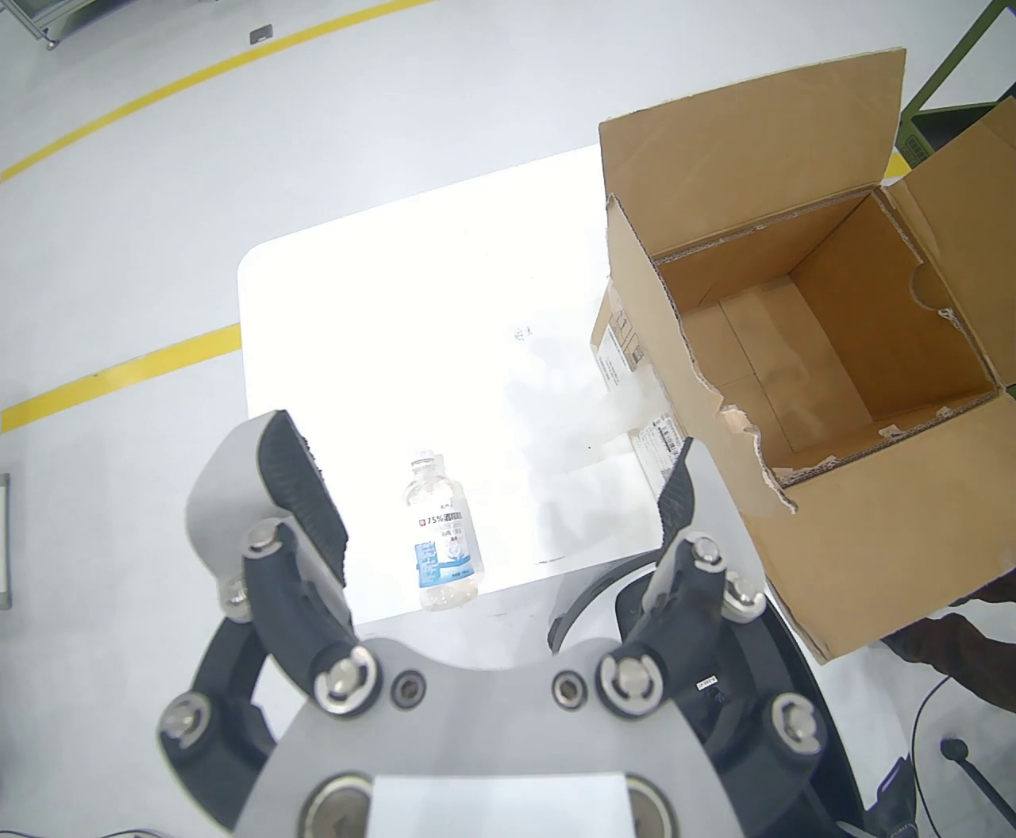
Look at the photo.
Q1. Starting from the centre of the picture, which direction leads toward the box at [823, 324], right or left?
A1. right

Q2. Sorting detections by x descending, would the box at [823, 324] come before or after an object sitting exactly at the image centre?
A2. before

